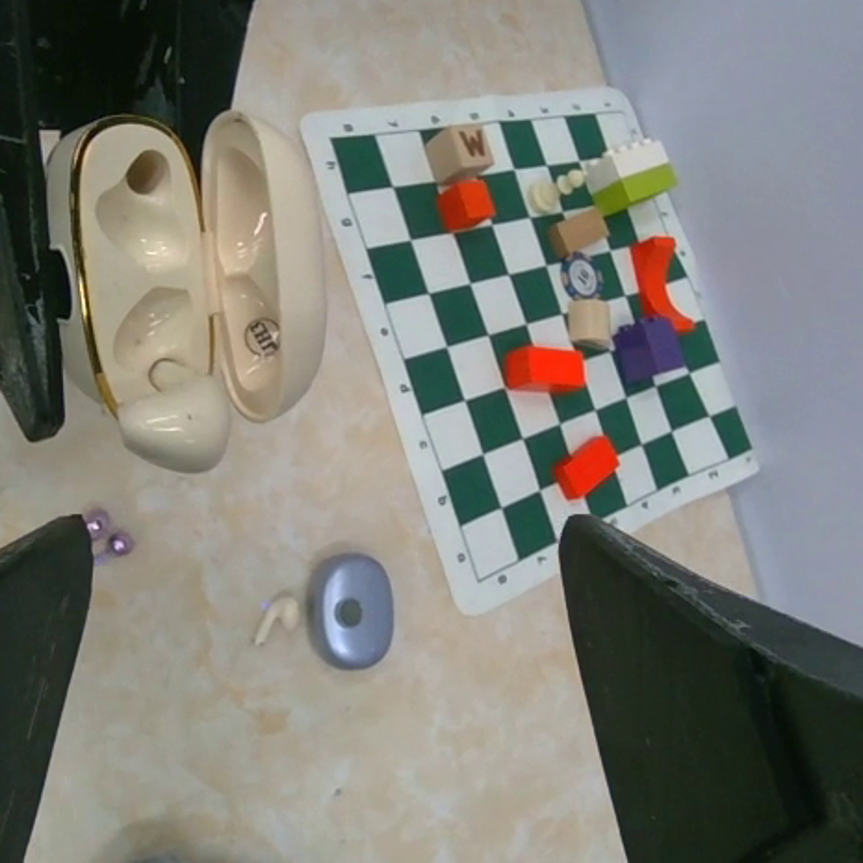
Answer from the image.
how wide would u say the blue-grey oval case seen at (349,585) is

1.8 inches

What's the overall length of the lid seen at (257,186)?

1.9 inches

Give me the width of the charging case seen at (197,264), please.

1.6 inches

